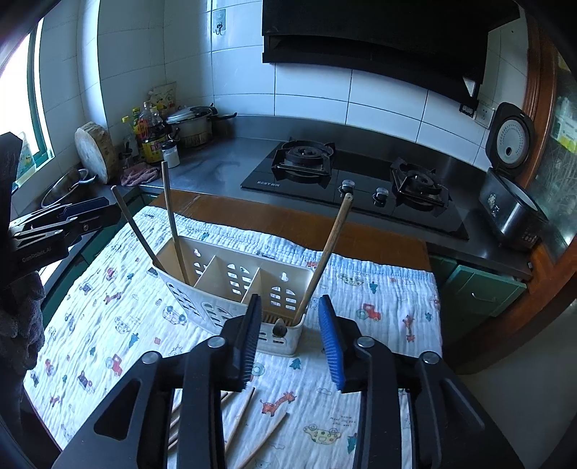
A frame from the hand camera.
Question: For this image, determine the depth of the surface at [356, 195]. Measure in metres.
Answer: Approx. 0.653 metres

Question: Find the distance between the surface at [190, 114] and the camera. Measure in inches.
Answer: Approx. 31.3 inches

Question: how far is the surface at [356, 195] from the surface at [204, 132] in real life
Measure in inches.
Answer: Approx. 29.7 inches

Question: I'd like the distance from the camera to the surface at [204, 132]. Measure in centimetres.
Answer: Approx. 90.0 centimetres

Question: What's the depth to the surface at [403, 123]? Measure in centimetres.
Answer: Approx. 75.9 centimetres

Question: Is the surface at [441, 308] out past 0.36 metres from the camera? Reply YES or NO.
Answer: YES

